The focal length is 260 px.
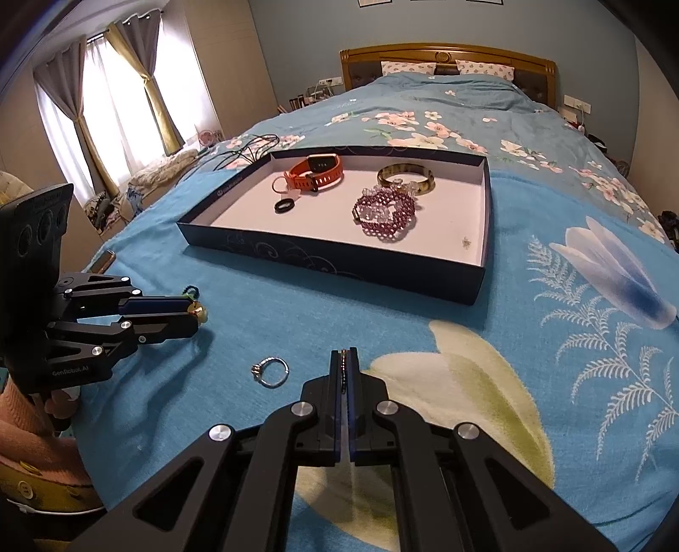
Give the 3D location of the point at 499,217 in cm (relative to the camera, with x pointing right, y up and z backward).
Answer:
(14.1, 6.9, -19.5)

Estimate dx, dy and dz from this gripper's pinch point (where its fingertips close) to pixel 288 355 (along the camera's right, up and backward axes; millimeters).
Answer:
(-32, 1, -19)

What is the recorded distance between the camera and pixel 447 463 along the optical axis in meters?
0.062

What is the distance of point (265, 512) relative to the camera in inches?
1.57

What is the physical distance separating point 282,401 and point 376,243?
13.2cm

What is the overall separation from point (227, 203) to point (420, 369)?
11.69 inches

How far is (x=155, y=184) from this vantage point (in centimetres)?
157.6

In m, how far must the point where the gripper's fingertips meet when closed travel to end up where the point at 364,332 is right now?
0.028

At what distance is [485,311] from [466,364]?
39 mm

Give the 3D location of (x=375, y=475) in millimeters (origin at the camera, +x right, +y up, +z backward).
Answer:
(16, -82, -96)

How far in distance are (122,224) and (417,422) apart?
2245 mm

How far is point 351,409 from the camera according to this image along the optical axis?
0.264 ft

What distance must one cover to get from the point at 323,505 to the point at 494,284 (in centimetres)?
16.3

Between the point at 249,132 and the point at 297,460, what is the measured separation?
1.346m

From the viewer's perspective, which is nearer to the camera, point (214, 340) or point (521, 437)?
point (521, 437)

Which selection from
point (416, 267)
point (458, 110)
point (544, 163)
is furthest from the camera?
point (458, 110)

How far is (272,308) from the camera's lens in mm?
174

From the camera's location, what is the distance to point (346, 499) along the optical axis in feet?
0.295

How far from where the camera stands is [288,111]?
235.0cm

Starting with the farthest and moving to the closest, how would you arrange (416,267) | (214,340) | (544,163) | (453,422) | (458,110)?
1. (458,110)
2. (544,163)
3. (214,340)
4. (416,267)
5. (453,422)

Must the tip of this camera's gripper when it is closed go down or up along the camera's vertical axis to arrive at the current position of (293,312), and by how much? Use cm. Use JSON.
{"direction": "up", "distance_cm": 2.4}

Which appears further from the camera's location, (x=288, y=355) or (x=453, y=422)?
(x=288, y=355)

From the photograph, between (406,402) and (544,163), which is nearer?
(406,402)

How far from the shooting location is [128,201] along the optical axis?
1.416 meters

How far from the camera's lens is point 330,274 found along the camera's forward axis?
0.608 ft

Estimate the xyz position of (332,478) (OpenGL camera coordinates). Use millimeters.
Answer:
(-4, -85, -98)

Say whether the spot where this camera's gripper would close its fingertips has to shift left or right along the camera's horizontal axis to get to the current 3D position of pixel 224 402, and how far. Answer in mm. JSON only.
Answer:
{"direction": "left", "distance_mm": 69}
